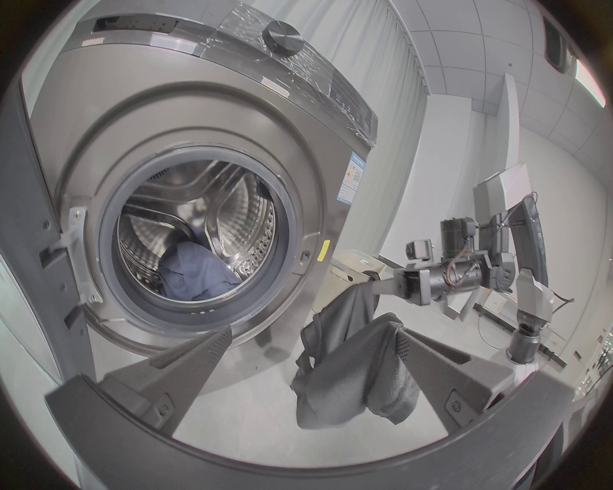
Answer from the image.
the depth at pixel (173, 184)? Answer in mm. 351
Give me the range from the camera to pixel (360, 234). Answer in mm. 1728
Distance from pixel (256, 297) to pixel (173, 184)? Answer in mm. 361
Taking 1000 millimeters as the threshold, is pixel (351, 226) beyond it from the camera? Write 1 for yes and 0 for no. 1
i need the depth for pixel (206, 144)
Answer in mm. 157
Estimate depth: pixel (256, 297). Answer in mm. 338
